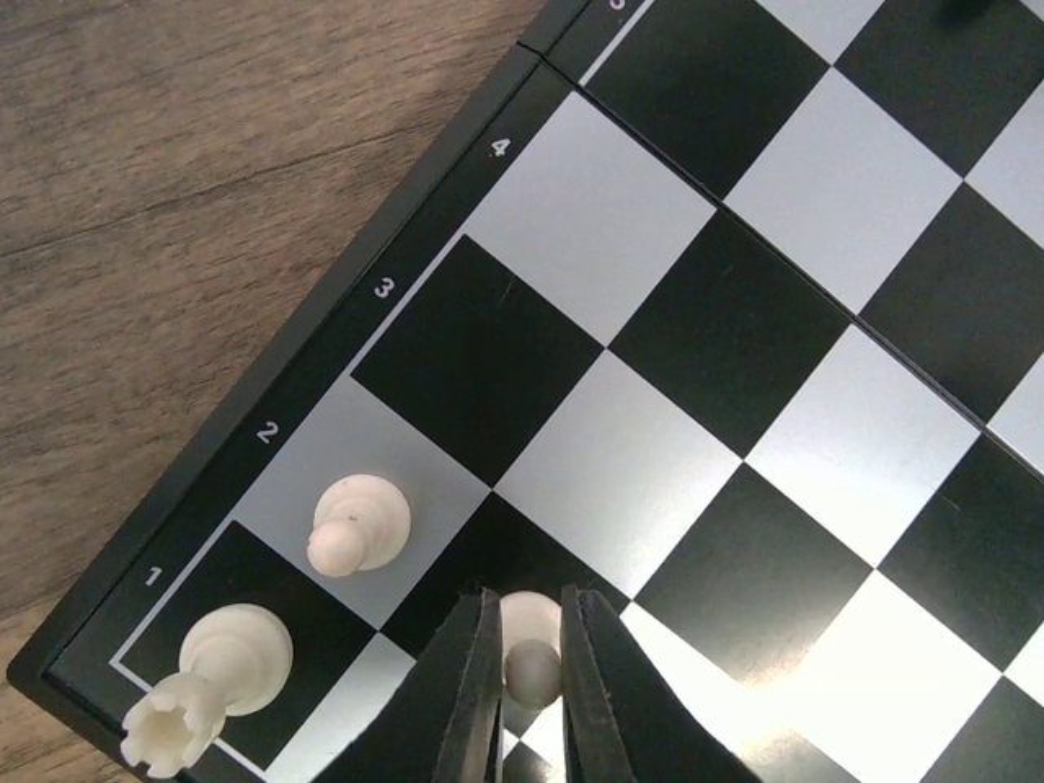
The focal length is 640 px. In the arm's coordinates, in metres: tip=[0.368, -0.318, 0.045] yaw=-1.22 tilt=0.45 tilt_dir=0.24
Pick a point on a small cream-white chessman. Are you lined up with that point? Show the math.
Small cream-white chessman: at (530, 619)
Spot straight below the gripper: (532, 630)
Error right in the picture ≈ 0.001 m
Error up in the picture ≈ -0.004 m
Picture right, in the arm's axes = (cos(yaw), sin(yaw)) = (cos(-1.22), sin(-1.22)) = (0.344, -0.939)
Picture up, in the arm's axes = (-sin(yaw), cos(yaw)) = (0.939, 0.344)
Move = error right * picture right + error up * picture up = 0.001 * (0.344, -0.939) + (-0.004) * (0.939, 0.344) = (-0.003, -0.002) m
New position = tip + move = (0.368, -0.318) + (-0.003, -0.002) = (0.365, -0.320) m
Distance to move = sqrt((-0.003)^2 + (-0.002)^2) = 0.004 m
Lined up (within 0.02 m)? 0.004 < 0.02, so yes
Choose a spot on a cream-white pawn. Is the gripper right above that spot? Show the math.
Cream-white pawn: at (361, 526)
Spot straight below the gripper: (532, 630)
Error right in the picture ≈ -0.025 m
Error up in the picture ≈ 0.016 m
Picture right, in the arm's axes = (cos(yaw), sin(yaw)) = (cos(-1.22), sin(-1.22)) = (0.344, -0.939)
Picture up, in the arm's axes = (-sin(yaw), cos(yaw)) = (0.939, 0.344)
Move = error right * picture right + error up * picture up = -0.025 * (0.344, -0.939) + 0.016 * (0.939, 0.344) = (0.006, 0.029) m
New position = tip + move = (0.368, -0.318) + (0.006, 0.029) = (0.374, -0.289) m
Distance to move = sqrt(0.006^2 + 0.029^2) = 0.030 m
Lined up (within 0.02 m)? 0.030 >= 0.02, so no
